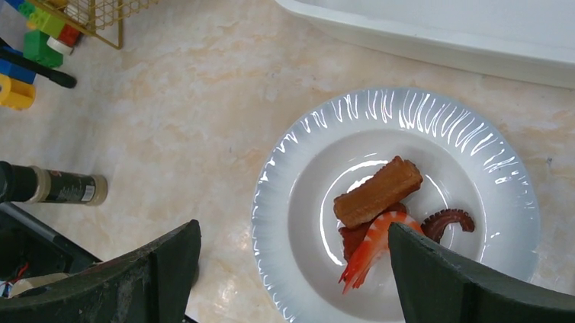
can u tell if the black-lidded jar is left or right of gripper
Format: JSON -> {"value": "left"}
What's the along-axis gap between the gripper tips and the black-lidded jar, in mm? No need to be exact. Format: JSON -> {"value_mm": 128}
